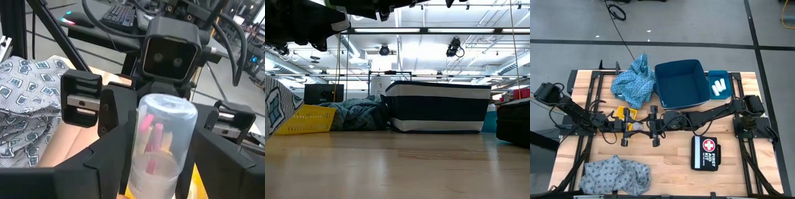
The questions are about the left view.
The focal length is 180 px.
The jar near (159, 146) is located 1.7 centimetres from the end effector's fingertips.
